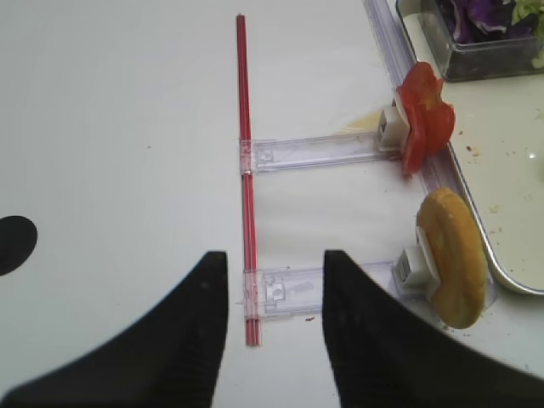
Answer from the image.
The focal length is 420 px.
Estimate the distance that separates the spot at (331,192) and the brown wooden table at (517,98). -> There isn't a brown wooden table in this view.
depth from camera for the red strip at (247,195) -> 13.8 inches.
